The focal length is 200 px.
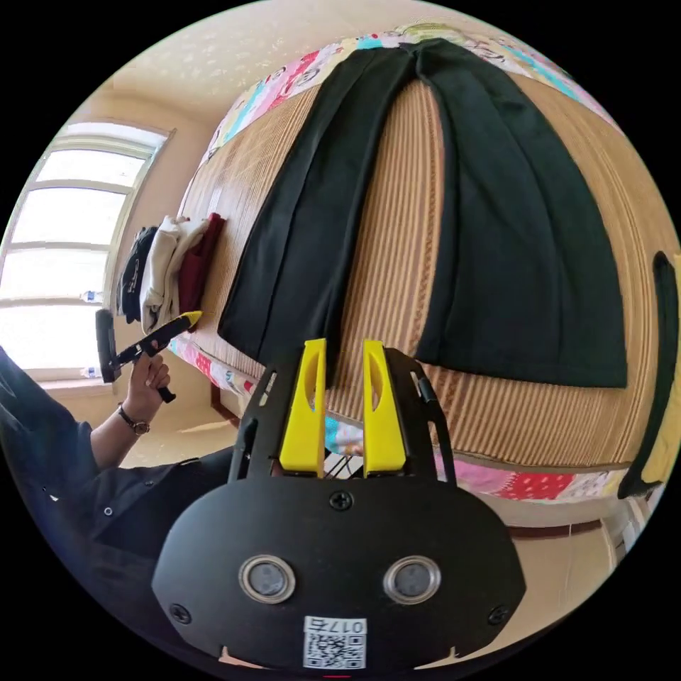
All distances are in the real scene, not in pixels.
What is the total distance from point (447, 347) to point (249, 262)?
35.2cm

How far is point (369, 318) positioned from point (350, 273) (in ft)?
0.216

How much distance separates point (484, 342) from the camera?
167mm

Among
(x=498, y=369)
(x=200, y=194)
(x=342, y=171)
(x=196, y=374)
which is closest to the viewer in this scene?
(x=498, y=369)

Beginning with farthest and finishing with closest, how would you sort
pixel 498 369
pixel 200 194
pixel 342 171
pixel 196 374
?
pixel 196 374
pixel 200 194
pixel 342 171
pixel 498 369

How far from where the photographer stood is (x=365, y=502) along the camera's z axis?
1.71 inches

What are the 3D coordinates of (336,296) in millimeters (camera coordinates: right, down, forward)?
(-6, -64, 243)

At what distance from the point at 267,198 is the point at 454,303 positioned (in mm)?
384

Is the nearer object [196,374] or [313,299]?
[313,299]

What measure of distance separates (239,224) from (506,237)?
1.660ft

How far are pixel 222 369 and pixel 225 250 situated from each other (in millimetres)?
290

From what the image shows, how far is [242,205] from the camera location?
14.89 inches

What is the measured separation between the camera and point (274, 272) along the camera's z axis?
297 millimetres

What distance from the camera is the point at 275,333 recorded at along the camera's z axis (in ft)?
0.972

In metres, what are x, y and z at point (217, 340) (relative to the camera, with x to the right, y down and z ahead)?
(-0.284, -0.015, 0.405)

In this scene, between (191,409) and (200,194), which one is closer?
(200,194)

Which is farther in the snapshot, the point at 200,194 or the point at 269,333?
the point at 200,194

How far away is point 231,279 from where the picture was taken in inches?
15.22

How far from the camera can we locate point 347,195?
0.235m

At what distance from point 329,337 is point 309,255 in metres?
0.126

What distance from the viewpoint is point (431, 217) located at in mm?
191

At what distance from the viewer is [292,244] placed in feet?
0.922

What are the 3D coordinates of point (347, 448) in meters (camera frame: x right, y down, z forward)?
(0.009, 0.134, 0.244)
